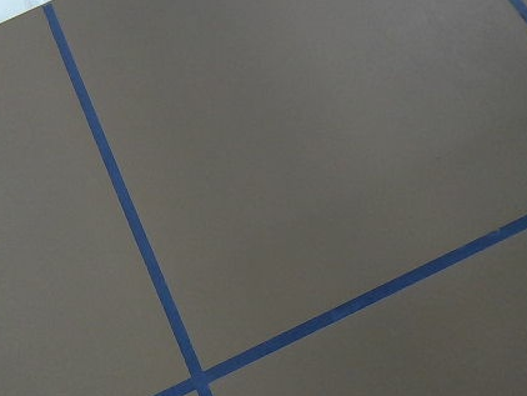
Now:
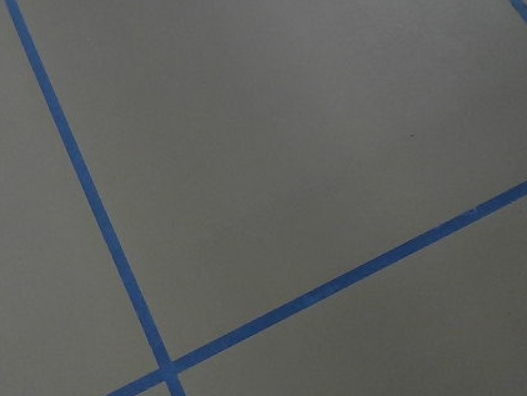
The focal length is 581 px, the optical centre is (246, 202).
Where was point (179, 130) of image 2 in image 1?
[212, 150]
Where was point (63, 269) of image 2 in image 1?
[100, 280]
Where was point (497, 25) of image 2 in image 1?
[520, 54]
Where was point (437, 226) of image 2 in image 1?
[461, 246]
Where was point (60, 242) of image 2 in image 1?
[98, 255]
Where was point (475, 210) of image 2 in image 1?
[497, 232]
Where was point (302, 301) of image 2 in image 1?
[330, 316]
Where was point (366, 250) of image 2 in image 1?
[392, 268]
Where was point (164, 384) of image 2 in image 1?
[195, 392]
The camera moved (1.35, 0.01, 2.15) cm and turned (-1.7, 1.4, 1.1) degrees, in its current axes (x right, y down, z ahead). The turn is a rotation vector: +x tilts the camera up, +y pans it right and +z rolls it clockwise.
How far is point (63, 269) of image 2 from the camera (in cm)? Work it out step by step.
In image 1: (100, 280)
Lens distortion: small
With the camera's turn undone = (100, 280) rotated by (1.7, -1.4, -1.1) degrees = (87, 266)
Parallax in x = 87 − 63 = 24 px
Pixels from centre = 87 − 246 = -159 px
Depth = (focal length × move right − pixels from centre × move ahead) ÷ parallax = (581 × 1.35 − (-159) × 2.15) ÷ 24 = (784.35 − (-341.85)) ÷ 24 = 1126.2 ÷ 24 = 46.9 cm
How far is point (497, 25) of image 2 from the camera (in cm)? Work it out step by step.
In image 1: (520, 54)
Lens distortion: small
With the camera's turn undone = (520, 54) rotated by (1.7, -1.4, -1.1) degrees = (502, 32)
Parallax in y = 32 − 25 = 7 px, too small to triangulate
Estimated depth ≈ 49.6 cm
